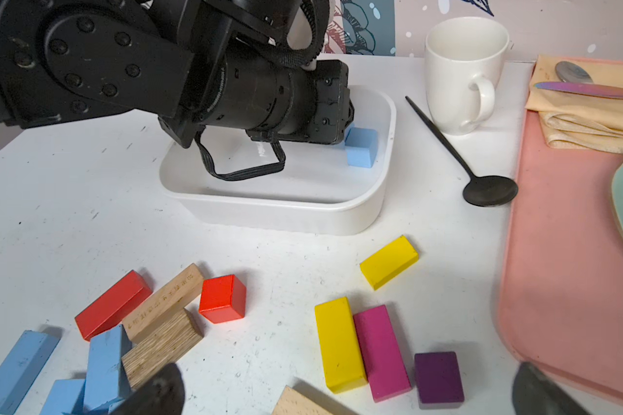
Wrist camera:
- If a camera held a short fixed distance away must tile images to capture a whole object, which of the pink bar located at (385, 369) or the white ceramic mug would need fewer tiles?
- the pink bar
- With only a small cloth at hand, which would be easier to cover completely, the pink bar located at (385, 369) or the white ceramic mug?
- the pink bar
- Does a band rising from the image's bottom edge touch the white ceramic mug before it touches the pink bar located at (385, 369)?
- no
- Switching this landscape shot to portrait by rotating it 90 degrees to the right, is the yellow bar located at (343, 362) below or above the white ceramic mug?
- above
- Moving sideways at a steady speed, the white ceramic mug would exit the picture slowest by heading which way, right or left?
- left
